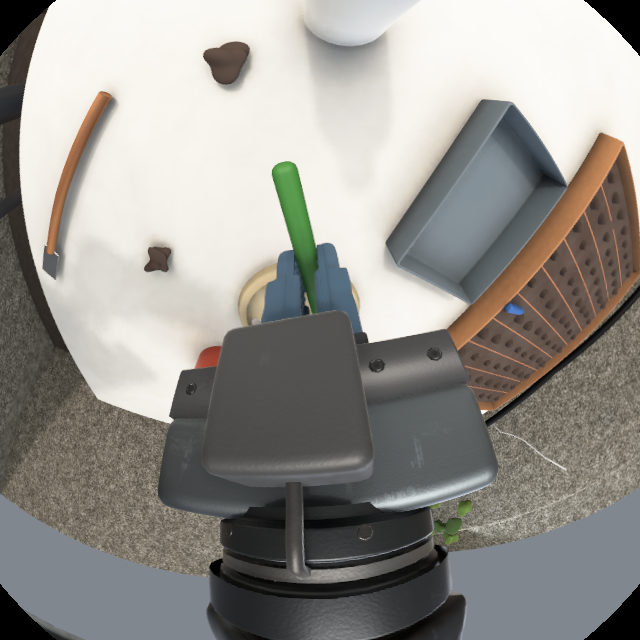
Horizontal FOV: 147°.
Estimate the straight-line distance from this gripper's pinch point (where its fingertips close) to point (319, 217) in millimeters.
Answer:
106

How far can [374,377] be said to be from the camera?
0.219 ft

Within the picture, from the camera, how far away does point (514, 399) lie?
3.891ft

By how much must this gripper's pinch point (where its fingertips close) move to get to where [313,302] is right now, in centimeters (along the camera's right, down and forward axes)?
(0.2, 2.3, 0.7)

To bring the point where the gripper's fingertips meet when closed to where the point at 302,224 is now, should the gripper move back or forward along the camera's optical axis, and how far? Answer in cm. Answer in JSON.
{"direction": "back", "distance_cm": 3.2}

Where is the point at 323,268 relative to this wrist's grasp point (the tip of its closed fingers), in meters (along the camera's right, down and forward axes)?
(0.008, 0.008, -0.030)

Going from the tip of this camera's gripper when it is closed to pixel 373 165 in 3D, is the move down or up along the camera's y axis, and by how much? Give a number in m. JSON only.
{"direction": "up", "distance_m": 0.109}

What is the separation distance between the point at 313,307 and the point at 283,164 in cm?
9.2

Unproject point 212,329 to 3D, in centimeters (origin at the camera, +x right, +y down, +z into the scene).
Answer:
(-15.6, 1.4, 34.1)

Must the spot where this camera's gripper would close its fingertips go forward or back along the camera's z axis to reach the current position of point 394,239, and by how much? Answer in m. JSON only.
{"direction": "forward", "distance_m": 0.085}

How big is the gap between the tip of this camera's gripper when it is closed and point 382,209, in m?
0.129

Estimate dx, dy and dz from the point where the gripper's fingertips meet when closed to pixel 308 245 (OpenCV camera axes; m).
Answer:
(0.000, -0.006, -0.023)

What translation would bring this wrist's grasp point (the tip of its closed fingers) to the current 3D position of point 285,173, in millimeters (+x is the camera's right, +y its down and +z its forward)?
(-10, -34, -52)

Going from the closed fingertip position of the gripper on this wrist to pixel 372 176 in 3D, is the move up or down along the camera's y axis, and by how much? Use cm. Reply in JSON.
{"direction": "up", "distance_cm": 10.1}

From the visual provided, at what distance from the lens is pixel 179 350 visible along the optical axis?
373mm

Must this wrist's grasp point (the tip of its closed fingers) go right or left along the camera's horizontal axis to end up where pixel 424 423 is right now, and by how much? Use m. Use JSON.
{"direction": "right", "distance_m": 0.032}

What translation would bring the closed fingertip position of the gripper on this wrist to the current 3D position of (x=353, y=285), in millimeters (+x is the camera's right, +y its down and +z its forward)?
(46, -7, 141)

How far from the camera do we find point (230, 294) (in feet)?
0.978
